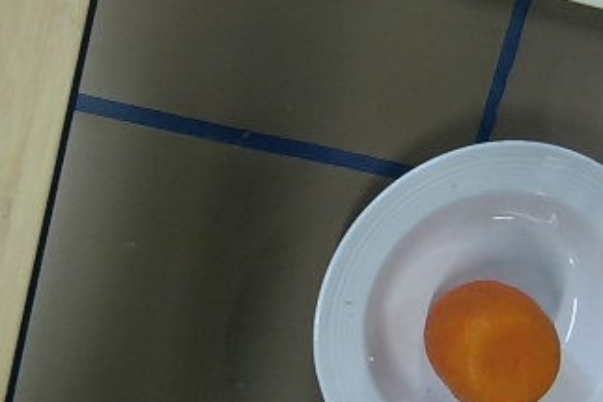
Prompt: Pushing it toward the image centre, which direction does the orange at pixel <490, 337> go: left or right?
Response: Left.

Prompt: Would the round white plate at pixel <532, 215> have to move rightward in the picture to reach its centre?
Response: No.

